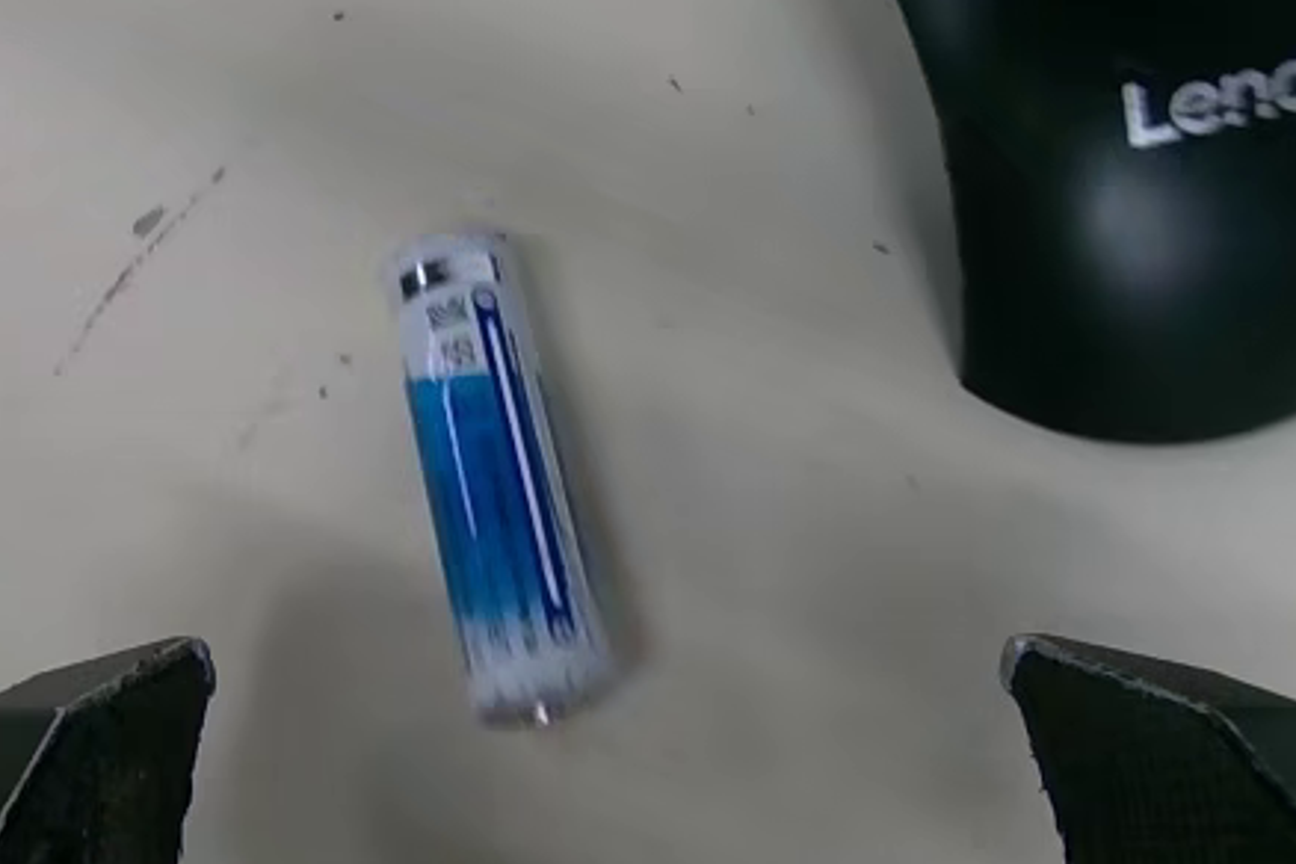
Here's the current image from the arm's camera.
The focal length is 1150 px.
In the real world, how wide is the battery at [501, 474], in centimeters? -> Probably around 1.4 centimeters.
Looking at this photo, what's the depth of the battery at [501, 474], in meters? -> Its depth is about 0.117 meters.
